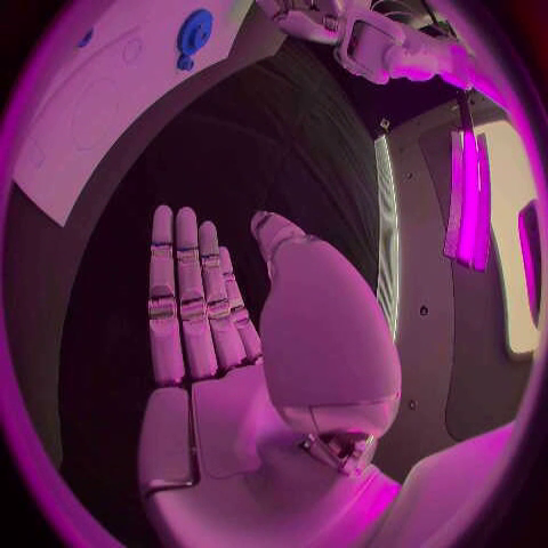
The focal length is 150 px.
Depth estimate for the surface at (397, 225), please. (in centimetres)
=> ~148 centimetres.
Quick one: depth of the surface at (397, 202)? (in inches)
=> ~60 inches.
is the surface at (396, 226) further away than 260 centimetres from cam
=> No.
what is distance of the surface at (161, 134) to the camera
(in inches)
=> ~8 inches.
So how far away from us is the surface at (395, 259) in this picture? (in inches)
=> ~56 inches.
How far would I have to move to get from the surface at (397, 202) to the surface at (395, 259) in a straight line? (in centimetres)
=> ~67 centimetres.
